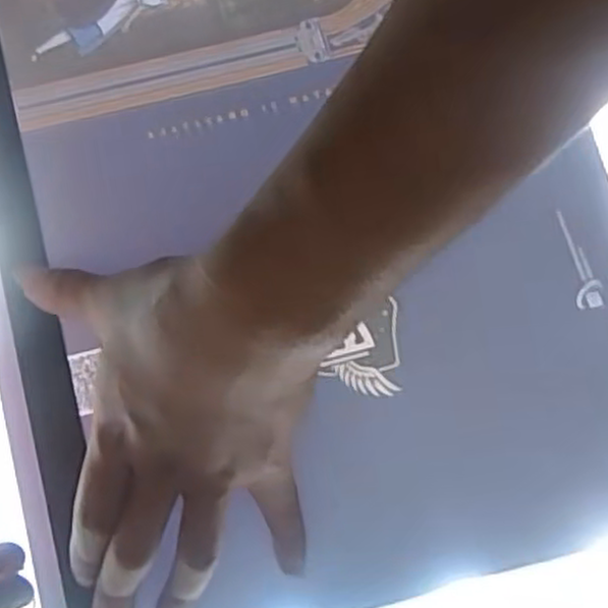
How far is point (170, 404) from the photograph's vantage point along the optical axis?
0.897ft

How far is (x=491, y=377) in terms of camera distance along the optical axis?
36.7 centimetres

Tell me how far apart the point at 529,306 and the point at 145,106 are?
21.1 centimetres

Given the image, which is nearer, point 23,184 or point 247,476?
point 247,476

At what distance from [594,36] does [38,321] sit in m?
0.252

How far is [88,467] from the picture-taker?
296 millimetres

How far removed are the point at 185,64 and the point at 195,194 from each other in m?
0.070

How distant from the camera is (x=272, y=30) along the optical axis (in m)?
0.371

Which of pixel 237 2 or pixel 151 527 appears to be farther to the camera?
pixel 237 2

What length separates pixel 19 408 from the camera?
328mm

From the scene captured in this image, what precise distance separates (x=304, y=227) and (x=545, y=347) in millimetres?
179

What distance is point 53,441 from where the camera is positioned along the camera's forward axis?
0.329 m

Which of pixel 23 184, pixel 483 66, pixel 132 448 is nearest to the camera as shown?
pixel 483 66

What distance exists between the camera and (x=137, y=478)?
295 mm

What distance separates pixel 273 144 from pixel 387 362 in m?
0.119

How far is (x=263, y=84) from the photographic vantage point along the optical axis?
36.7 centimetres

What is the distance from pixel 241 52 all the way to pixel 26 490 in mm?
239

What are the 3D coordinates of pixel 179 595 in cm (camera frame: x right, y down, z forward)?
(-5.3, 12.1, 31.3)

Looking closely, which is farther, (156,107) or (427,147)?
(156,107)

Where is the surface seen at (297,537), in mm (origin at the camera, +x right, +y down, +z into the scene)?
(-5, 103, 339)

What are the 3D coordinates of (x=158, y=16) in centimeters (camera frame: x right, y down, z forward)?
(-7.5, -14.9, 36.2)

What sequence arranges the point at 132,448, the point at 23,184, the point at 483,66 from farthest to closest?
the point at 23,184, the point at 132,448, the point at 483,66

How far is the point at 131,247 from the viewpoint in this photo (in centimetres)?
34.5
